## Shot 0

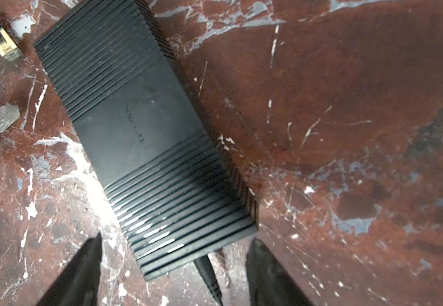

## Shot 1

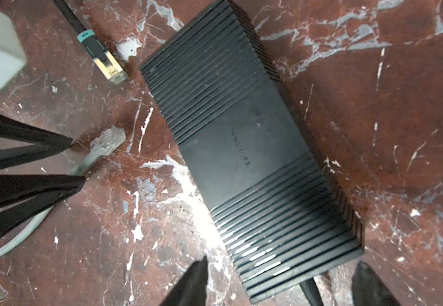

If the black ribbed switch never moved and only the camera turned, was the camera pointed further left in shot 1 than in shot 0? yes
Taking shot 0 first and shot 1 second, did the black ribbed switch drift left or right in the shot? right
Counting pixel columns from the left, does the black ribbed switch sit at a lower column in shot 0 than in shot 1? yes
